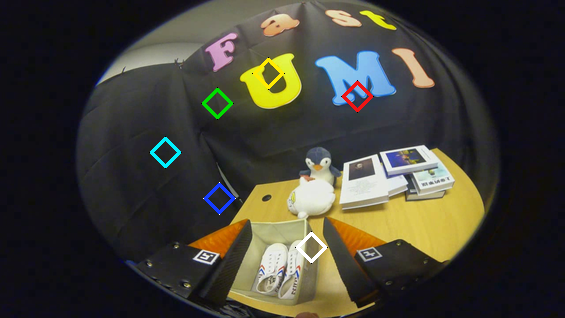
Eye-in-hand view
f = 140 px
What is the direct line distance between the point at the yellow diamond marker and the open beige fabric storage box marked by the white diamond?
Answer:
35.0 inches.
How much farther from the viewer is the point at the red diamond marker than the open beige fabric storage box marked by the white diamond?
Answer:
10.4 inches.
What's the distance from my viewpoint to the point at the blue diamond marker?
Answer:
39.1 inches.
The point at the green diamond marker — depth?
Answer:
32.2 inches.
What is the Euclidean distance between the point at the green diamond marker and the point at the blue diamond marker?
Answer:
31.4 inches.
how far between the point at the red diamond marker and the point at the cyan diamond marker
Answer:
45.9 inches.
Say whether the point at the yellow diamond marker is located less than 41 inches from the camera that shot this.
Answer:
Yes.
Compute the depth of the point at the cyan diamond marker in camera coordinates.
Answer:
26.8 inches.
